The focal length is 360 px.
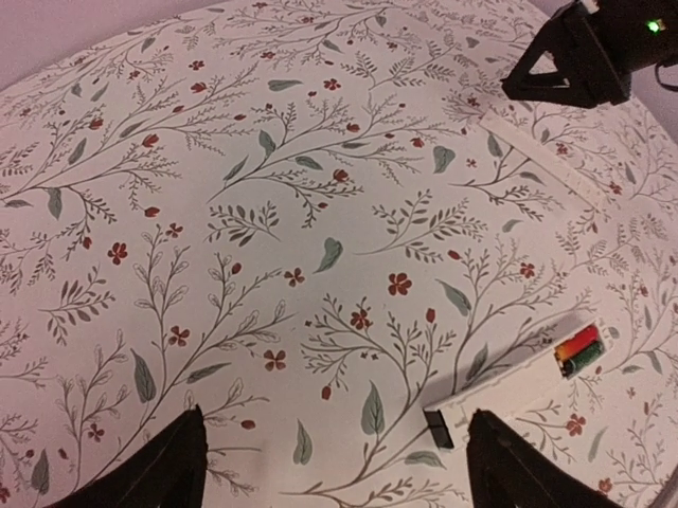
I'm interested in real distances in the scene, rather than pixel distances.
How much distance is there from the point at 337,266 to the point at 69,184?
0.775ft

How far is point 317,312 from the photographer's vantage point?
221 mm

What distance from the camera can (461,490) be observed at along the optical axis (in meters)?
0.178

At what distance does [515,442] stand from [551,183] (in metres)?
0.289

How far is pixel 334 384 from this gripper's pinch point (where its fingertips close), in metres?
0.113

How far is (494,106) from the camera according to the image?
32.8cm

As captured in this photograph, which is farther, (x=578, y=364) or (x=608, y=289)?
(x=608, y=289)

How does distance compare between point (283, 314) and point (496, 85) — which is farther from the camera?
point (496, 85)

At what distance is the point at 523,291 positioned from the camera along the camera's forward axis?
240 mm

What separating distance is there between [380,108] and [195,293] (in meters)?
0.220

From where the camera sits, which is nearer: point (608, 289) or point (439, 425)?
point (439, 425)

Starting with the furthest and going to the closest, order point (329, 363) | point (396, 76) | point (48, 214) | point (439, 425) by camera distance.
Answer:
point (396, 76) > point (48, 214) > point (329, 363) > point (439, 425)

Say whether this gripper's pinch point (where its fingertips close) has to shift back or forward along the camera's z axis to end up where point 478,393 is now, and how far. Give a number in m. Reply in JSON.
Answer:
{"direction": "forward", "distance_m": 0.089}

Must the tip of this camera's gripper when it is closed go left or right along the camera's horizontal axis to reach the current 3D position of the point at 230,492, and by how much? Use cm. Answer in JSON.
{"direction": "left", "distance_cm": 6.1}

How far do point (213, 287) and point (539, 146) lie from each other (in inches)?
12.56

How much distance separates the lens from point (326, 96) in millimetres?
307

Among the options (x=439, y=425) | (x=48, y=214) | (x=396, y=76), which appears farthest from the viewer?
(x=396, y=76)

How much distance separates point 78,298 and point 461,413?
256 millimetres

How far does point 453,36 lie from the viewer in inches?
15.15

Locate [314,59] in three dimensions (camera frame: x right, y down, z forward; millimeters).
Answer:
(-23, -192, 332)

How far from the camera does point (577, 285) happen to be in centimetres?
24.6

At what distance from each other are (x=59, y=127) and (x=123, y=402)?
27.5cm

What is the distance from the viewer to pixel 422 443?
0.190m

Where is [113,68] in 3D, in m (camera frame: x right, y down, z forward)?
(-0.247, -0.201, 0.314)

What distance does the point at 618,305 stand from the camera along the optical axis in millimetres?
242

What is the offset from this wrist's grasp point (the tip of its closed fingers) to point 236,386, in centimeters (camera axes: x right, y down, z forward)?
(-5.9, 2.9, 10.3)

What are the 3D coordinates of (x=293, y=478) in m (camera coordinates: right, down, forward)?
(-0.024, 0.130, 0.176)
